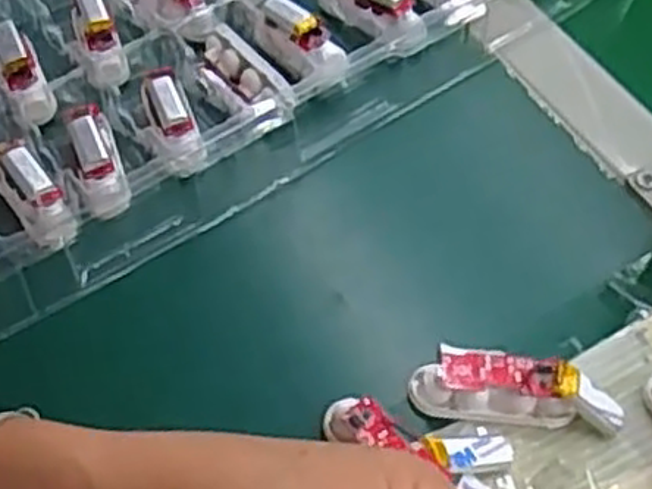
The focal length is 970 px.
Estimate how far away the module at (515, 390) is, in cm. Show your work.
Endpoints: (408, 384), (622, 407)
Actual size ≈ 8.4 cm
Apparent size = √((622 - 408)² + (407 - 384)²) = 215 px
Distance = focal length · actual size / apparent size = 970 · 8.4 / 215 = 37.9 cm
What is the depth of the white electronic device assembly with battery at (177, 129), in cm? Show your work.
Endpoints: (155, 70), (188, 177)
Actual size ≈ 5.3 cm
Apparent size = √((188 - 155)² + (177 - 70)²) = 112 px
Distance = focal length · actual size / apparent size = 970 · 5.3 / 112 = 45.9 cm
